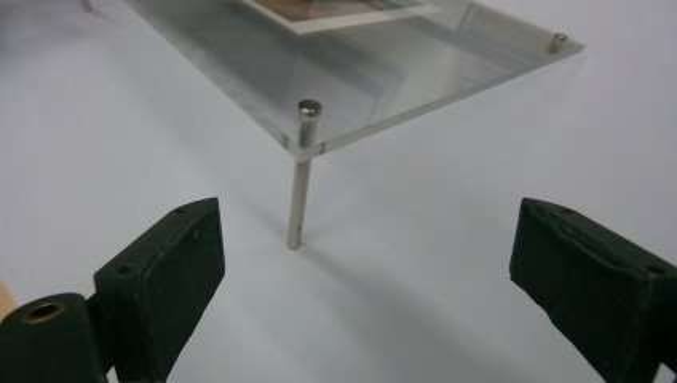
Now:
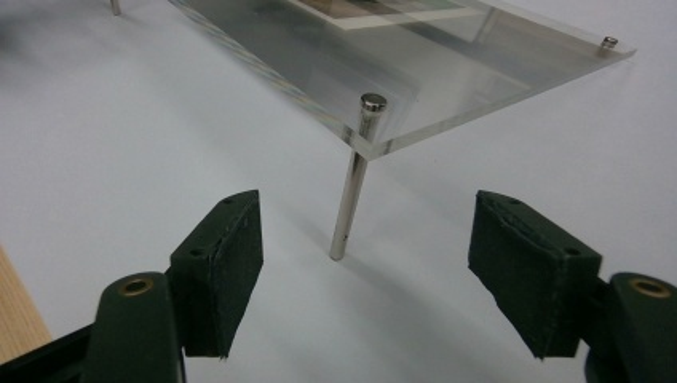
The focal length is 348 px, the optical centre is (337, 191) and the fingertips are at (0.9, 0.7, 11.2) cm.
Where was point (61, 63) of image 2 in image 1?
[33, 59]
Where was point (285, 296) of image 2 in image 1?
[245, 283]
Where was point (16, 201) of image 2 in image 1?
out of view
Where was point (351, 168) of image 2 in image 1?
[297, 168]
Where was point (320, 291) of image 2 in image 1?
[278, 278]
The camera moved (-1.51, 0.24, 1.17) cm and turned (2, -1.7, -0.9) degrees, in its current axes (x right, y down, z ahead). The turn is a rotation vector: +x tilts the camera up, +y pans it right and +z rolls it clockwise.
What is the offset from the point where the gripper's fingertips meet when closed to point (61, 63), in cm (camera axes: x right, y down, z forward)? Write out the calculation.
In image 1: (33, 59)
Lens distortion: small
Without the rotation = (33, 59) rotated by (-2, 1.7, 0.9) degrees = (56, 71)
Disparity in y = 71 - 63 = 8 px, too small to triangulate
Estimated depth ~ 24.8 cm
Right of the camera ~ -19.9 cm
Down from the camera ~ -9.2 cm
From the fingertips = (right, down, depth) - fingertips = (-19.9, -9.2, 24.8) - (0.9, 0.7, 11.2) = (-20.8, -9.9, 13.6) cm
Is that point where the fingertips would close? no
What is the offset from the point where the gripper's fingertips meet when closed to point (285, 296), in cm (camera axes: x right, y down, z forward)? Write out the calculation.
In image 1: (245, 283)
Lens distortion: small
Without the rotation = (245, 283) rotated by (-2, 1.7, 0.9) degrees = (254, 294)
Disparity in x = 254 - 285 = -31 px
Pixels from centre = 254 - 337 = -83 px
Depth = (focal length * move right - pixels from centre * move ahead) / disparity = (348 * (-1.51) - (-83) * 1.17) / (-31) = (-525.48 - (-97.11)) / (-31) = -428.37 / (-31) = 13.8 cm
Right of the camera = (x - centre x) * depth / focal length = (285 - 337) * 13.8 / 348 = -2.1 cm
Down from the camera = (y - centre y) * depth / focal length = (296 - 191) * 13.8 / 348 = 4.2 cm
From the fingertips = (right, down, depth) - fingertips = (-2.1, 4.2, 13.8) - (0.9, 0.7, 11.2) = (-3.0, 3.5, 2.6) cm
Is that point where the fingertips would close? no
